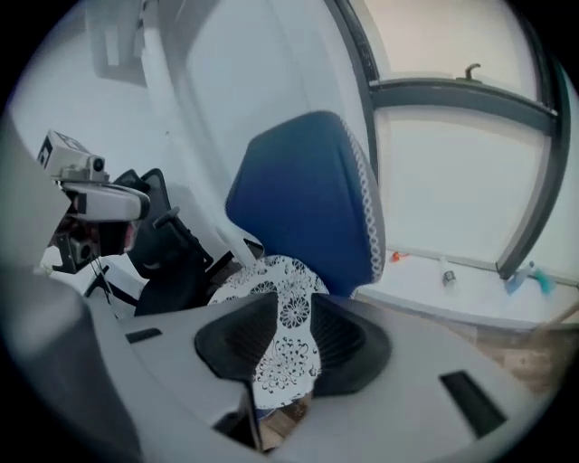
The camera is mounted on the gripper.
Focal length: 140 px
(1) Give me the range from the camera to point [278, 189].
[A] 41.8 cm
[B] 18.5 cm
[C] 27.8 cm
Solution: C
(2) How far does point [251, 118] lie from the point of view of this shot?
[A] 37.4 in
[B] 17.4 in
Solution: B
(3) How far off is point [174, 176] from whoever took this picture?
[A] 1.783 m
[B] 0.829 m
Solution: B
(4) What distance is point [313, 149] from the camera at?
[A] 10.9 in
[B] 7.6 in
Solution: B
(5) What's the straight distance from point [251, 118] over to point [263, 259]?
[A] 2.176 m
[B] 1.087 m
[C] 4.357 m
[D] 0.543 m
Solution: D
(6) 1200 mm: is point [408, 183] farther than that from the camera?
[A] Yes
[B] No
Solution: B
